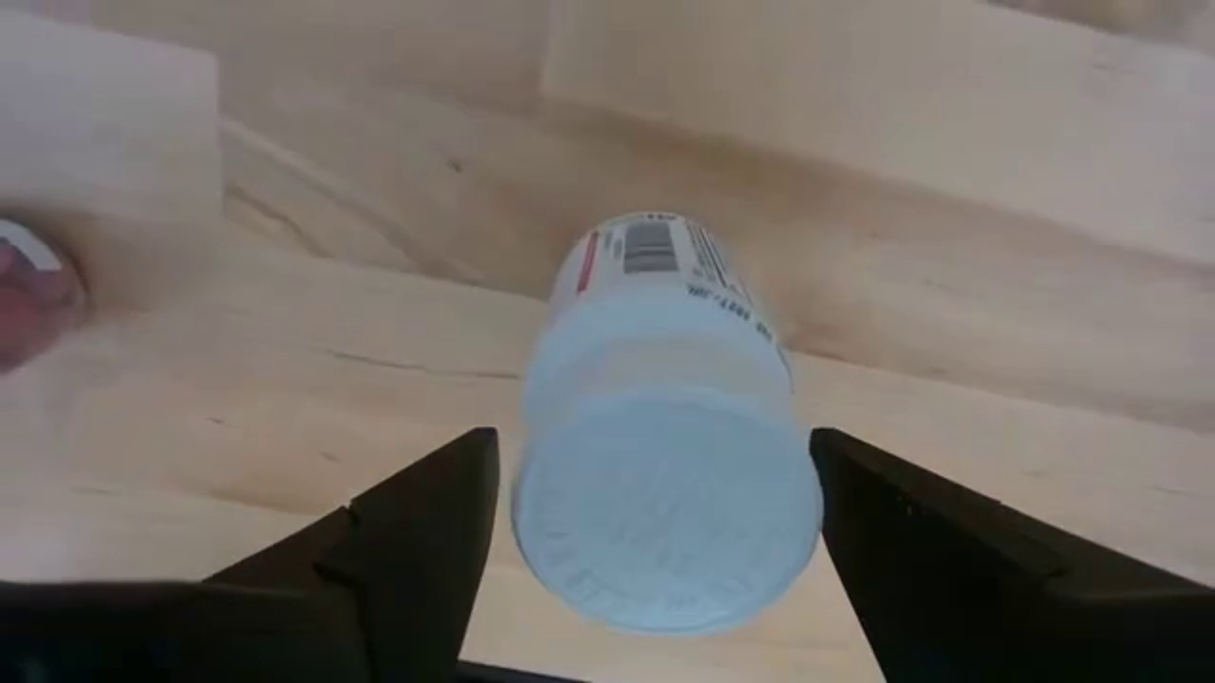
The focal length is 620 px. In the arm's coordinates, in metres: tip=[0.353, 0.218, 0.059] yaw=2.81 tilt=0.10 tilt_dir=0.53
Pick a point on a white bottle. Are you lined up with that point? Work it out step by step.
White bottle: pixel (669, 511)
Spot straight below the gripper: (660, 450)
Offset right in the picture ≈ 0.000 m
Offset up in the picture ≈ 0.006 m, ignoring height (the point only appears below the landing spot because of the viewpoint)
Picture right, in the arm's axes = (cos(yaw), sin(yaw)) = (cos(2.81), sin(2.81)) = (-0.946, 0.326)
Picture up, in the arm's axes = (-sin(yaw), cos(yaw)) = (-0.326, -0.946)
Move = offset right × picture right + offset up × picture up = 0.000 × (-0.946, 0.326) + 0.006 × (-0.326, -0.946) = (-0.002, -0.006) m
Target = tip + move = (0.353, 0.218) + (-0.002, -0.006) = (0.351, 0.212) m
Length of the move = √((-0.002)² + (-0.006)²) = 0.006 m
Lined up (within 0.02 m)? 0.006 < 0.02, so yes
